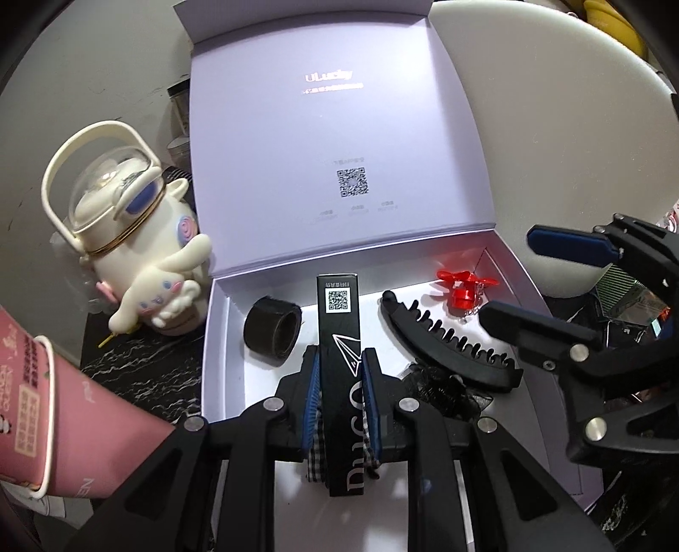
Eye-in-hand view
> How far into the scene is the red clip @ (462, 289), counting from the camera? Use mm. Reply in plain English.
The estimated depth of the red clip @ (462, 289) from the camera is 191mm.
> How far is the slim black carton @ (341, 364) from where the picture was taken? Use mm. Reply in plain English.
From the look of it, the slim black carton @ (341, 364) is 108mm from the camera.
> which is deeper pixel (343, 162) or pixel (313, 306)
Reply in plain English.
Comparing pixel (343, 162) with pixel (313, 306), the object at greater depth is pixel (313, 306).
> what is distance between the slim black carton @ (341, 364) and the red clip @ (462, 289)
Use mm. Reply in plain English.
The Euclidean distance from the slim black carton @ (341, 364) to the red clip @ (462, 289) measures 132mm.
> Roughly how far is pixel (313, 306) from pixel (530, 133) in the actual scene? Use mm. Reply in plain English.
The distance of pixel (313, 306) from pixel (530, 133) is about 227mm.
